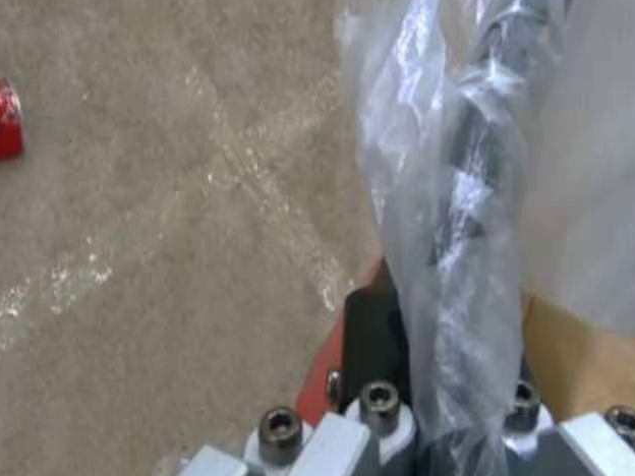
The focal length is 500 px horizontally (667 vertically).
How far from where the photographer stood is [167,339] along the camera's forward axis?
1.599 ft

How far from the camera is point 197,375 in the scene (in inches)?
18.82

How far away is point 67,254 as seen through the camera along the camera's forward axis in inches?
19.89

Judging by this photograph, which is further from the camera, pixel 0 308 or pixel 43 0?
pixel 43 0

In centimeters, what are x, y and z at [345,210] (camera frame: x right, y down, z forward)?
(3.5, -2.5, 59.1)

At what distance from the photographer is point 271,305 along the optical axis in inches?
20.50

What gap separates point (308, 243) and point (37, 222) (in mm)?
267

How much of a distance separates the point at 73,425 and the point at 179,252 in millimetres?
154

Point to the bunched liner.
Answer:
(453,168)

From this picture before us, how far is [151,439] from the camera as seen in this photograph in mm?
449

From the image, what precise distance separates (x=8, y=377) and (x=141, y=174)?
19.3 centimetres

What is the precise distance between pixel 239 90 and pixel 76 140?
7.28 inches

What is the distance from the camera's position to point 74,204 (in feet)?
1.73

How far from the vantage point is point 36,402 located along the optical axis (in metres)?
0.45

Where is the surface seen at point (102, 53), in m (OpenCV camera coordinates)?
(-0.246, -0.160, 0.614)

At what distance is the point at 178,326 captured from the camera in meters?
0.49

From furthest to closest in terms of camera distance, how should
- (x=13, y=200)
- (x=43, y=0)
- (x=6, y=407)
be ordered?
1. (x=43, y=0)
2. (x=13, y=200)
3. (x=6, y=407)

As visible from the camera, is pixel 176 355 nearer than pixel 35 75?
Yes
